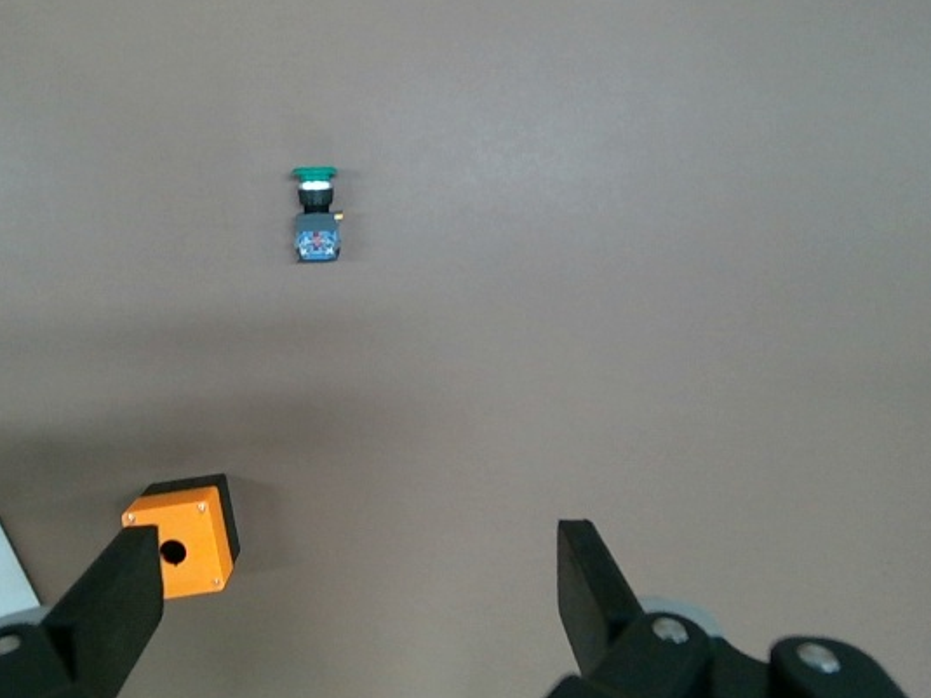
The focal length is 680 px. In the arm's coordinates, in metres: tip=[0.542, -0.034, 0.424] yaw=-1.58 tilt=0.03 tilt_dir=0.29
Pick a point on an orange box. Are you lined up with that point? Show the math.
Orange box: at (187, 535)
Going straight down, the gripper lands at: (392, 315)
Error right in the picture ≈ -0.170 m
Error up in the picture ≈ -0.172 m
Picture right, in the arm's axes = (cos(yaw), sin(yaw)) = (cos(-1.58), sin(-1.58)) = (-0.009, -1.000)
Picture up, in the arm's axes = (-sin(yaw), cos(yaw)) = (1.000, -0.009)
Move = error right · picture right + error up · picture up = -0.170 · (-0.009, -1.000) + (-0.172) · (1.000, -0.009) = (-0.170, 0.172) m
Goal = tip + move = (0.542, -0.034) + (-0.170, 0.172) = (0.372, 0.138) m
Length of the move = √((-0.170)² + 0.172²) = 0.242 m
Lined up (within 0.02 m)? 0.242 ≥ 0.02, so no
